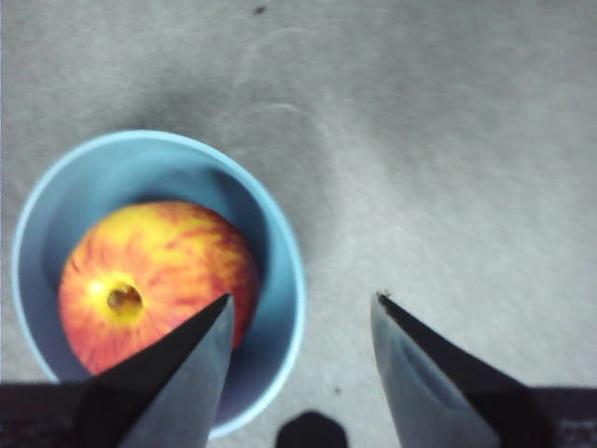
The blue bowl at pixel (281, 281): how far in front of the fingers, along the direction the hand points (centimeters)? A rough figure will do. -> Still 4 cm.
What's the lateral misalignment of the blue bowl at pixel (281, 281) relative to the jaws (centimeters)? A rough figure will do. -> Close to 1 cm left.
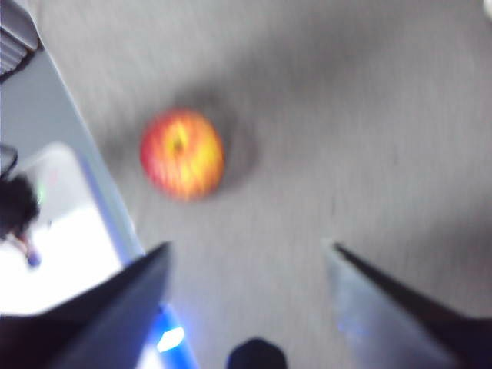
The apple at pixel (182, 154): how far in front of the fingers, along the direction the hand points (centimeters)? A rough figure will do. -> Still 17 cm.
What's the lateral misalignment of the apple at pixel (182, 154) relative to the jaws (centimeters)? A rough figure will do. -> Close to 6 cm left.
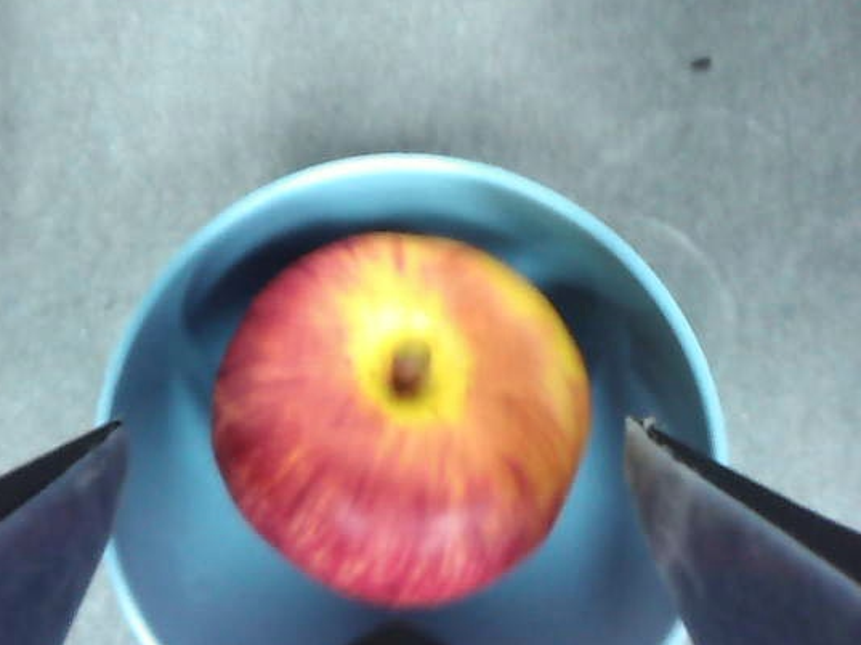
The blue bowl at pixel (180, 352): how far in front of the fingers, along the direction the hand points (centimeters)? A rough figure will do. -> Still 3 cm.
What's the lateral misalignment of the blue bowl at pixel (180, 352) relative to the jaws (centimeters)? A rough figure will do. -> Close to 5 cm left.
